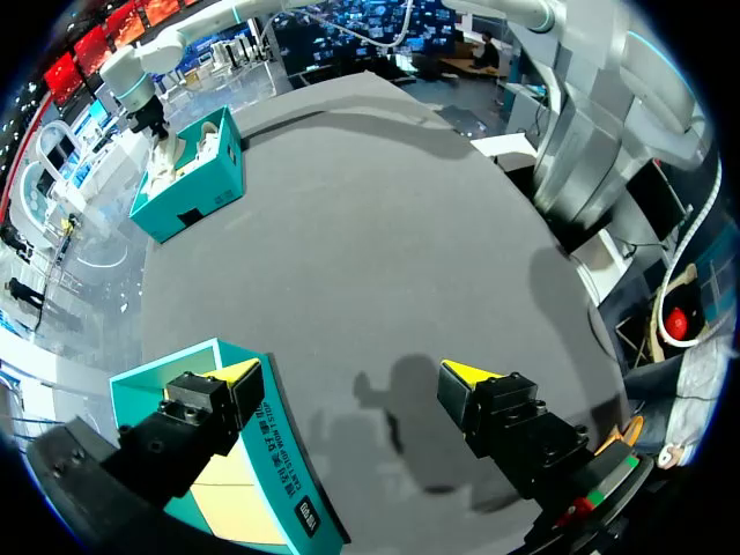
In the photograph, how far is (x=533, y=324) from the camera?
343 mm

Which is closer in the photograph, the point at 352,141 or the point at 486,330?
the point at 486,330

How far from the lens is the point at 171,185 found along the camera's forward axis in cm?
40.1

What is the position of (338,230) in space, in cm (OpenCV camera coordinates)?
(-4.6, -8.8, 45.8)

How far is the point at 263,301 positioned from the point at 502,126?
2.62 m

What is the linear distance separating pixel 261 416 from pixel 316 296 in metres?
0.21

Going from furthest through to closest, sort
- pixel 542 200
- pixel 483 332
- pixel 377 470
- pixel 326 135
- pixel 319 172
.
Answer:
pixel 542 200
pixel 326 135
pixel 319 172
pixel 483 332
pixel 377 470

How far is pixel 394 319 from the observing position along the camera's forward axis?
1.242 feet

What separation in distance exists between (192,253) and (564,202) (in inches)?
43.56

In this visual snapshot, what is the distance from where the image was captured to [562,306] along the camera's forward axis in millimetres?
346

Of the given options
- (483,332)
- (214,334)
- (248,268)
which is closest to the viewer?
(483,332)

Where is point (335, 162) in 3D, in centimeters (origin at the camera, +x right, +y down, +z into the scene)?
(-6.4, -27.7, 54.7)

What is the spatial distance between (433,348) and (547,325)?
0.732ft

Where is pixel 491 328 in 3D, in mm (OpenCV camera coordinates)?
(211, 85, 352)

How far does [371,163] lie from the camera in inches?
20.92

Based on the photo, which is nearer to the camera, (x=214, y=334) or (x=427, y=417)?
(x=427, y=417)

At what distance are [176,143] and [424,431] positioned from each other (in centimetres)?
90.9

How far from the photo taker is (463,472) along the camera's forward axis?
26.2 cm

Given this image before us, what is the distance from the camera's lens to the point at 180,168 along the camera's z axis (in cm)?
65.4

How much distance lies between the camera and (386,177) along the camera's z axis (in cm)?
50.7

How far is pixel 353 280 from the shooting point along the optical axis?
413 millimetres

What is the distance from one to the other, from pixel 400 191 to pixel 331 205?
14.7 centimetres
